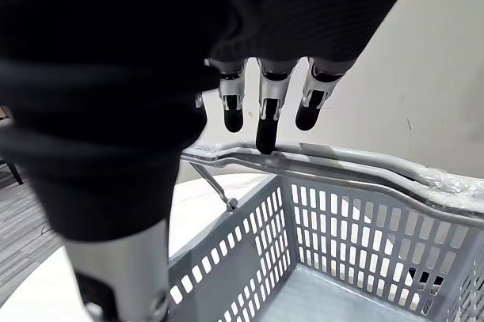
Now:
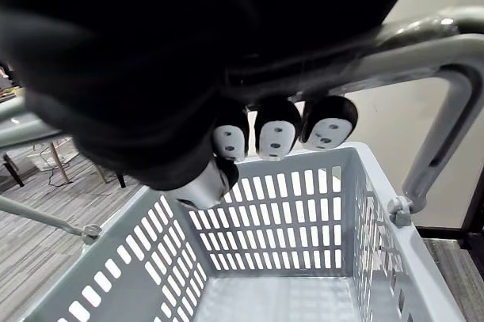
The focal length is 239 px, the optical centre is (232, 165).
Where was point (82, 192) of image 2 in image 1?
hidden
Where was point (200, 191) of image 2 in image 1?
moved
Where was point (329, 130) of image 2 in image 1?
moved
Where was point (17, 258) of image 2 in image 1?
out of view
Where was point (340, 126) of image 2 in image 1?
moved
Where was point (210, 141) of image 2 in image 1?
moved
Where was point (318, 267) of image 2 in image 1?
out of view
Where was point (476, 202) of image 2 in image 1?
out of view
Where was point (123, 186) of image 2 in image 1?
hidden
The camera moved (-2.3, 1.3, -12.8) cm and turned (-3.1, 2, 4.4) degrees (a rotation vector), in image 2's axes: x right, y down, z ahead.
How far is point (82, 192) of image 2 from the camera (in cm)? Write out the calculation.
Same point in image 1: hidden, so can't triangulate
Estimated depth ≈ 198.1 cm
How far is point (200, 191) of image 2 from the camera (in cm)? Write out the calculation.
Same point in image 1: it moved, so can't triangulate
Estimated depth ≈ 9.2 cm
